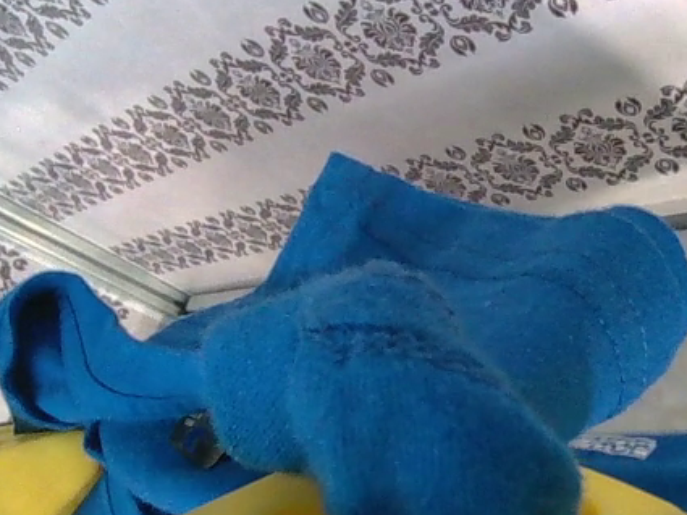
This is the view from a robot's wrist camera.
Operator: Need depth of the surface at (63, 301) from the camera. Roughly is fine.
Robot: The distance from the camera to the surface at (63, 301) is 191 mm.
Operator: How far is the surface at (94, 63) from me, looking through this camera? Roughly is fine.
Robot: Looking through the camera, the surface at (94, 63) is about 452 mm away.
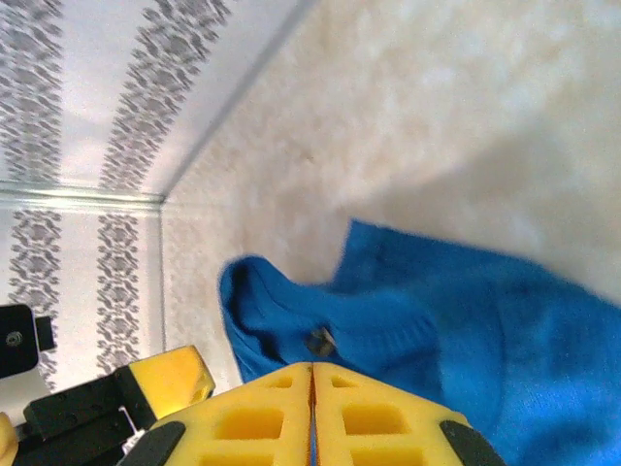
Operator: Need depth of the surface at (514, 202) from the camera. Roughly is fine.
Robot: The distance from the camera to the surface at (514, 202) is 162 mm.
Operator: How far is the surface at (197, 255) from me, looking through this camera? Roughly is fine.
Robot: Looking through the camera, the surface at (197, 255) is about 536 mm away.
